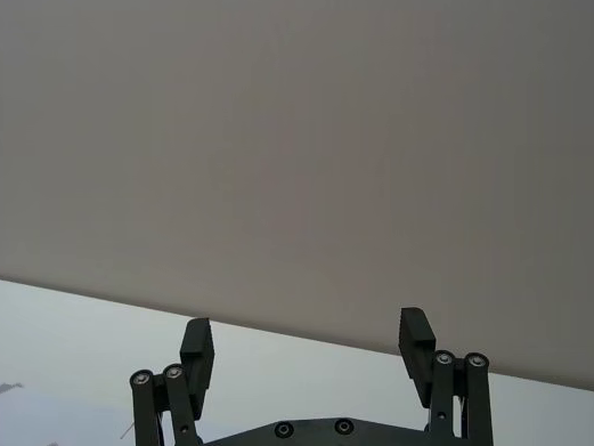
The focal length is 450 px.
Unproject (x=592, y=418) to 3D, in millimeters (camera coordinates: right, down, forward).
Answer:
(248, 164, 376)

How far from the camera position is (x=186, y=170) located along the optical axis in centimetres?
40.4

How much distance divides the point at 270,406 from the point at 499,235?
0.771ft

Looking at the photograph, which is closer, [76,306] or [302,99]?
[302,99]

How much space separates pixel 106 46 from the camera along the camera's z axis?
36.8cm

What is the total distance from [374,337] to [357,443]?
0.352 m

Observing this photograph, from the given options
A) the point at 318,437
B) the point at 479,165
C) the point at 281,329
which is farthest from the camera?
the point at 281,329

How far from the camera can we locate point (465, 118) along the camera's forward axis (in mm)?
330

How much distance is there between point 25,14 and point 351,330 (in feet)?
1.331

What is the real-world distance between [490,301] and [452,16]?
23.9cm

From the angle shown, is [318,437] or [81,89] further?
[81,89]

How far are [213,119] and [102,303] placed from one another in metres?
0.240

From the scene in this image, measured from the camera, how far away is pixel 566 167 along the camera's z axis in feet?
1.082

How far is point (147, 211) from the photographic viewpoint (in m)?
0.432

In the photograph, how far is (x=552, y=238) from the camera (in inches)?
14.08

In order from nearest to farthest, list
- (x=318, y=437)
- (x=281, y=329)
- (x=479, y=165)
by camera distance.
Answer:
(x=318, y=437) → (x=479, y=165) → (x=281, y=329)

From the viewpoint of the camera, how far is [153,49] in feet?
1.184

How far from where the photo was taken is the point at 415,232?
0.381 meters

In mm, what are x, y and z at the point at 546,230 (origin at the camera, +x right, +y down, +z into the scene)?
(199, 6, 355)

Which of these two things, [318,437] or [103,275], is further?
[103,275]

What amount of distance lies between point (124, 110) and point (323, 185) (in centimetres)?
18.7

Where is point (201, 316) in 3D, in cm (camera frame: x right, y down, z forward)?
(-10.1, 9.8, 47.4)

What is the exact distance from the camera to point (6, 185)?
454 millimetres
